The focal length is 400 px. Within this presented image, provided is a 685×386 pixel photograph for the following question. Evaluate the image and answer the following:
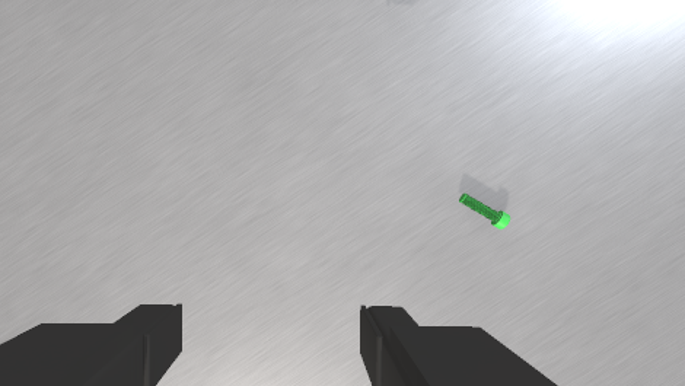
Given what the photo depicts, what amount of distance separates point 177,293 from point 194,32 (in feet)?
0.488

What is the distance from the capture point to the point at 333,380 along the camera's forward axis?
22.3cm

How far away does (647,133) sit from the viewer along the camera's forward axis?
9.43 inches

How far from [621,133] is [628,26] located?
2.33 inches

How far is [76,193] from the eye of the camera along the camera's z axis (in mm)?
212

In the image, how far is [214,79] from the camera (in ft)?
0.721

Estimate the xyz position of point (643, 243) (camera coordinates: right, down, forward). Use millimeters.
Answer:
(167, 29, 239)

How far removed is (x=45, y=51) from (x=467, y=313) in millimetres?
282

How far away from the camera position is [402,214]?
228 millimetres

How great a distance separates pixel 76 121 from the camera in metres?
0.213

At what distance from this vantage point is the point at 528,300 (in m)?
0.233

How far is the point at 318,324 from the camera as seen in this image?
8.78 inches

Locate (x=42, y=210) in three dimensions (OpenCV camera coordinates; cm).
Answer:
(-17.2, 1.0, 21.1)

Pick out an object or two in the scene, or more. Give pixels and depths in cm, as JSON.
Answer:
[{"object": "bolt", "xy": [486, 211], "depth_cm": 22.4}]
